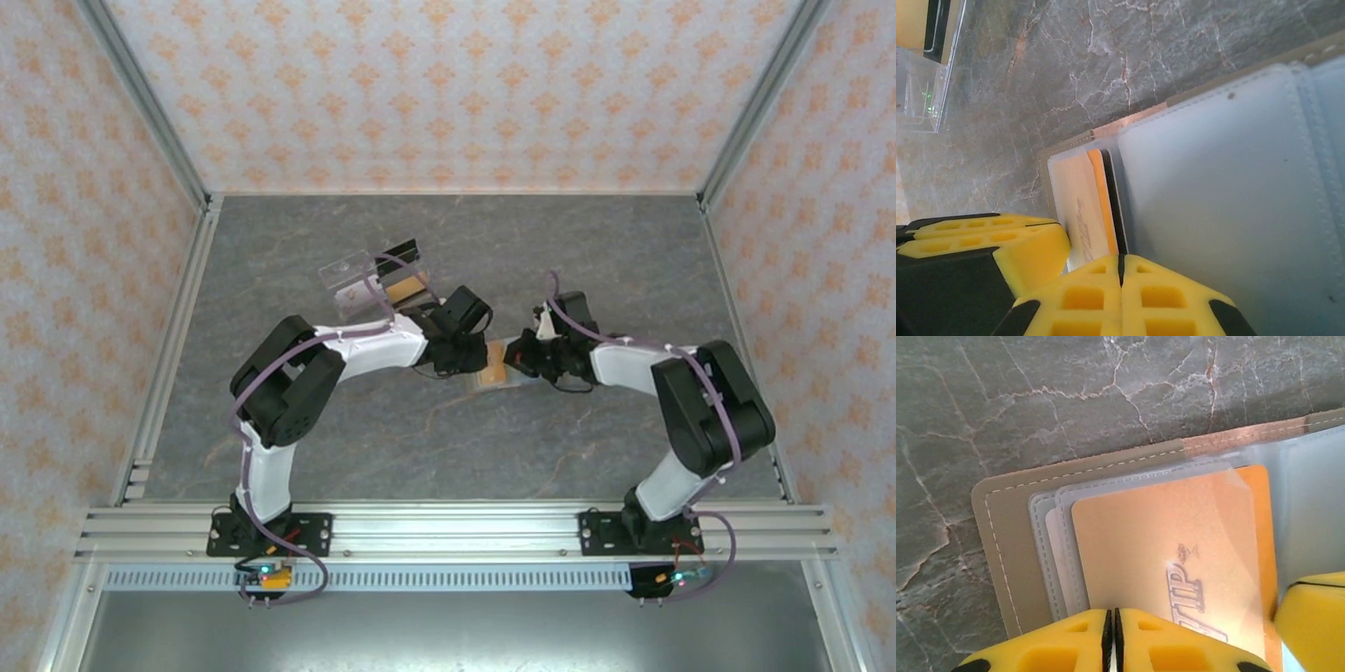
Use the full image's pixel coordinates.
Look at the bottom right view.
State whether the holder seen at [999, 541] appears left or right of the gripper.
Left for the holder seen at [999, 541].
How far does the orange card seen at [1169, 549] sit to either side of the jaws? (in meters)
Should be 0.016m to the right.
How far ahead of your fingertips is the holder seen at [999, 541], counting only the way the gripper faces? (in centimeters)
Around 0.5cm to go.
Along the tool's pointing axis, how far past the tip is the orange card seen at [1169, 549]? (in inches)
0.4in forward.
